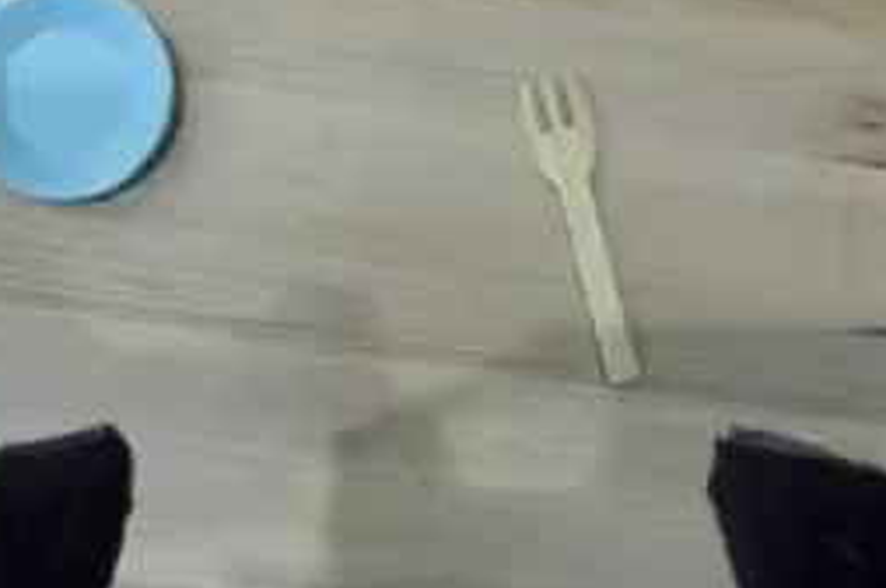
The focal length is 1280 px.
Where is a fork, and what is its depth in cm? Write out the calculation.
Location: (583, 215)
Edges: (544, 75), (622, 384)
Apparent size = √((622 - 544)² + (384 - 75)²) = 319 px
Real size ≈ 11.6 cm
Distance = focal length · real size / apparent size = 1280 · 11.6 / 319 = 46.5 cm
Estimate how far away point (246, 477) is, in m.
0.466
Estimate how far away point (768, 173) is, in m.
0.469
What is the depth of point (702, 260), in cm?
46.8
